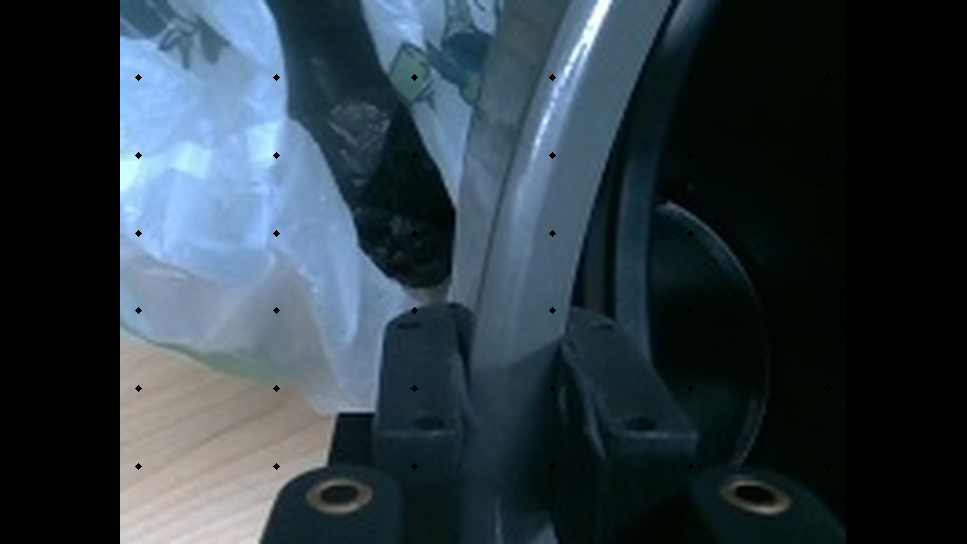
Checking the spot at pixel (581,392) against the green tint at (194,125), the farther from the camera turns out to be the green tint at (194,125).
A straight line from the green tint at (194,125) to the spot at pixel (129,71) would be 27 millimeters long.
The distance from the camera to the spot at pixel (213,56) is 210 millimeters.
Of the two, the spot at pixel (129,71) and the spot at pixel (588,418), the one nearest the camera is the spot at pixel (588,418).
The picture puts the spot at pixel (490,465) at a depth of 94 millimeters.
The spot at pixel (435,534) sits 79 millimeters from the camera.
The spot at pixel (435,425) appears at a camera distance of 80 millimeters.
